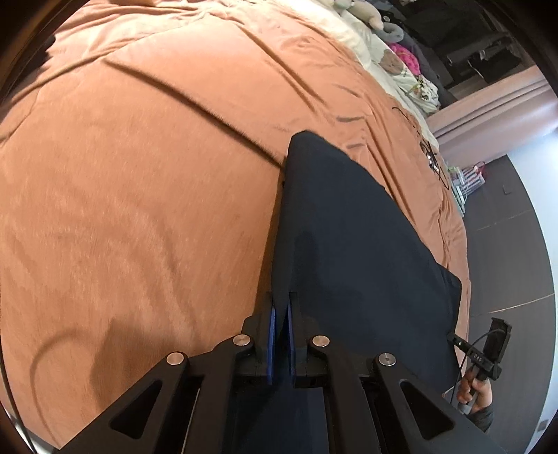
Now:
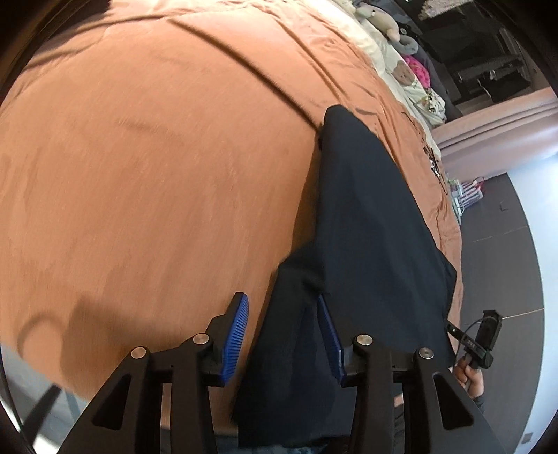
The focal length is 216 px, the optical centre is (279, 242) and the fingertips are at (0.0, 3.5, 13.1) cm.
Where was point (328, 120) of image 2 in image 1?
[292, 153]
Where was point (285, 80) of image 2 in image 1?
[240, 107]
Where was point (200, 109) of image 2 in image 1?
[128, 185]
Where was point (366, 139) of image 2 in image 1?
[339, 166]
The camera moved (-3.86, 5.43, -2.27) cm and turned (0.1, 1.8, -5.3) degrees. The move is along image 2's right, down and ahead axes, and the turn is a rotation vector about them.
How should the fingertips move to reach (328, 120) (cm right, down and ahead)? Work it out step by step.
In image 1: (292, 153)
Lens distortion: too large to triangulate
Estimated depth ≈ 17.9 cm
Right of the camera ≈ 4.7 cm
Down from the camera ≈ -11.7 cm
Offset = (right, down, depth) − fingertips = (4.7, -11.7, 17.9) − (0.0, 3.5, 13.1) = (4.7, -15.2, 4.8) cm
Between the fingers? no
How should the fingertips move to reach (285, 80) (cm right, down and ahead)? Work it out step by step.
In image 1: (240, 107)
Lens distortion: too large to triangulate
Estimated depth ≈ 19.2 cm
Right of the camera ≈ 0.7 cm
Down from the camera ≈ -18.1 cm
Offset = (right, down, depth) − fingertips = (0.7, -18.1, 19.2) − (0.0, 3.5, 13.1) = (0.7, -21.6, 6.1) cm
Between the fingers? no
